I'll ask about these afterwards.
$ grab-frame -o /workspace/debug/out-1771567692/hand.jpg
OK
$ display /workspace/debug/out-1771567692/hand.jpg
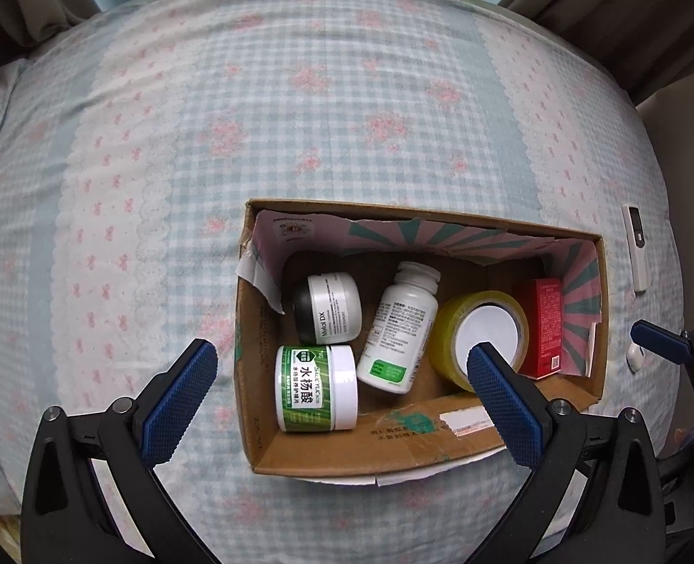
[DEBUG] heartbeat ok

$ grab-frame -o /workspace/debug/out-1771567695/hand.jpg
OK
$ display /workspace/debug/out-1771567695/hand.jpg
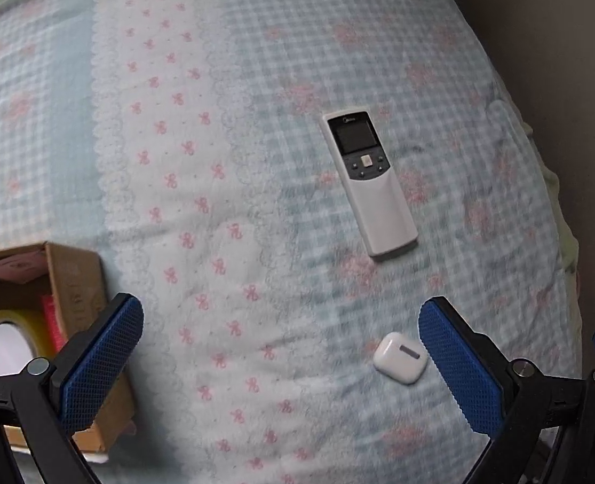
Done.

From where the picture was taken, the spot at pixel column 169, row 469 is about 26 centimetres away.
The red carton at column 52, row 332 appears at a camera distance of 23 centimetres.
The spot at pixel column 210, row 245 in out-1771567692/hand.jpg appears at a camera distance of 25 centimetres.
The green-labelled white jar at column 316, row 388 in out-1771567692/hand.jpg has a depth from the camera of 19 centimetres.
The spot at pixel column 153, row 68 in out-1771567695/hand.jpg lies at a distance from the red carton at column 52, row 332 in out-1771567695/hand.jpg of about 30 centimetres.
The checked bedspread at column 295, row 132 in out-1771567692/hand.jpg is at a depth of 27 centimetres.
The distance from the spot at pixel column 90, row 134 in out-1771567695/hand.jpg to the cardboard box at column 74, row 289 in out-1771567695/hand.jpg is 18 centimetres.
